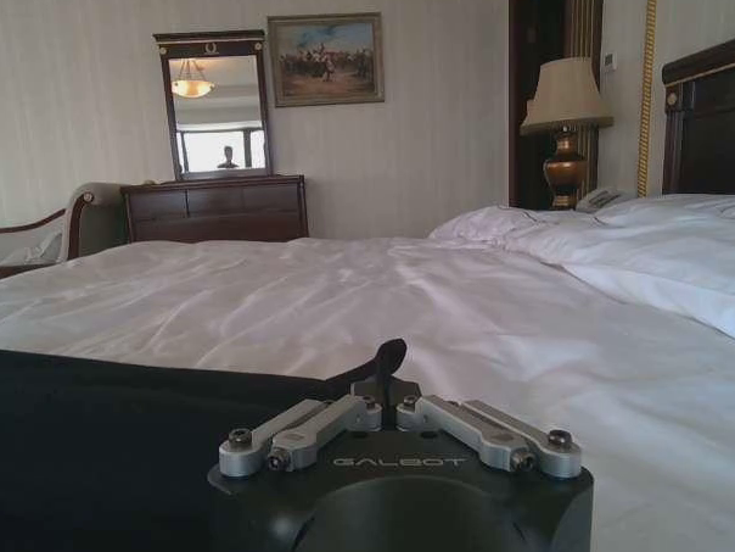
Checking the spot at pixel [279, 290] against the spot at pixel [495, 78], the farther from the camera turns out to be the spot at pixel [495, 78].
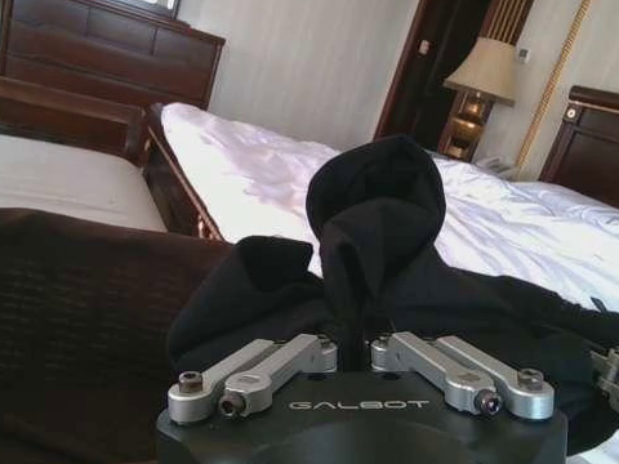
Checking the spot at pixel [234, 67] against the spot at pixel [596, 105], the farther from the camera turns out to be the spot at pixel [234, 67].
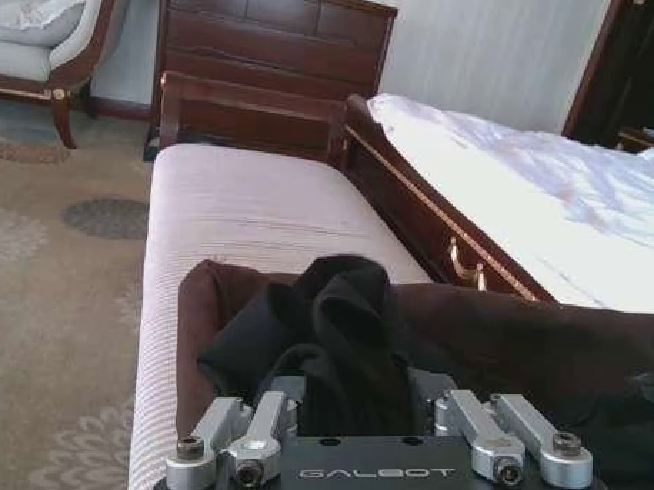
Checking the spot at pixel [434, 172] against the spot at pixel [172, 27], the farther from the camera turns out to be the spot at pixel [172, 27].
